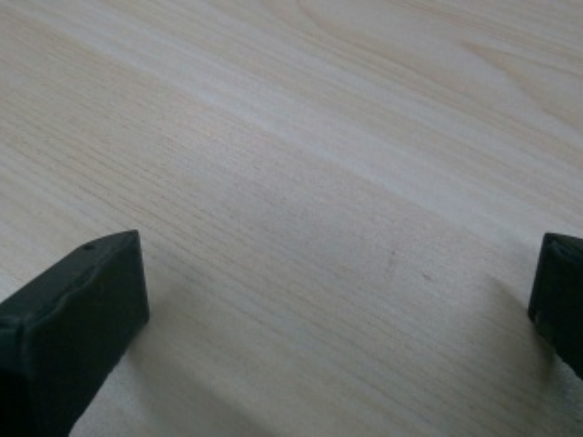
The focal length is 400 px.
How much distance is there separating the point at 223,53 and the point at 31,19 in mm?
77

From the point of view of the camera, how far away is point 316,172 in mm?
120

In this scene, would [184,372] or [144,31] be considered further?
[144,31]

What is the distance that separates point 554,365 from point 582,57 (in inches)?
4.32

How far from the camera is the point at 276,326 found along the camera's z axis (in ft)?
0.329

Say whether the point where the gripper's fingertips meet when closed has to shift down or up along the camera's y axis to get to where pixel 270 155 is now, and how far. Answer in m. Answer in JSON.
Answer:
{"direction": "up", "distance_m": 0.026}

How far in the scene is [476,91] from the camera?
13.1cm

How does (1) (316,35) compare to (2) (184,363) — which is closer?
(2) (184,363)

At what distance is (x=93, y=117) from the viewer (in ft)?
0.431

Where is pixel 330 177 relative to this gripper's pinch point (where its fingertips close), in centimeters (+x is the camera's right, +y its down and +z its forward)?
(0.0, -1.9, 0.7)

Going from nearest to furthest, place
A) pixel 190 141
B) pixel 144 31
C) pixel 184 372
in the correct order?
pixel 184 372 < pixel 190 141 < pixel 144 31

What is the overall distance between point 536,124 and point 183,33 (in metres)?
0.127

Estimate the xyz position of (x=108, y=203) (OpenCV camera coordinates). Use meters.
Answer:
(-0.054, -0.005, 0.117)

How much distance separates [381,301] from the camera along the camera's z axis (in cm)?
10.2

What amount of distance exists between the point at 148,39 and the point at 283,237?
3.71 inches

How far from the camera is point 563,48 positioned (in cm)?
13.9

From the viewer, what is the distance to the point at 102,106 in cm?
13.3

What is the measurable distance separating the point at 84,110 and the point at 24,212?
39mm

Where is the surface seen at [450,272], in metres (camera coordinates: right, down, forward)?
(0.043, 0.014, 0.105)

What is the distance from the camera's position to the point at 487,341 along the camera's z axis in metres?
0.097

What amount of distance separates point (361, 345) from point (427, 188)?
0.050 m

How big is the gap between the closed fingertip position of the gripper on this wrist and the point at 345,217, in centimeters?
0.8

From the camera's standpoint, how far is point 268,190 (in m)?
0.117

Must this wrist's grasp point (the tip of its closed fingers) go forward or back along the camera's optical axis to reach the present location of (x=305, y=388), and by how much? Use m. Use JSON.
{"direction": "back", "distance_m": 0.018}

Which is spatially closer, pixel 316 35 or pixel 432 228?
pixel 432 228

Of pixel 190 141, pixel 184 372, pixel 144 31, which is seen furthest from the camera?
pixel 144 31

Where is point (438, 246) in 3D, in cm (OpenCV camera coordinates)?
(4.1, 0.8, 10.8)
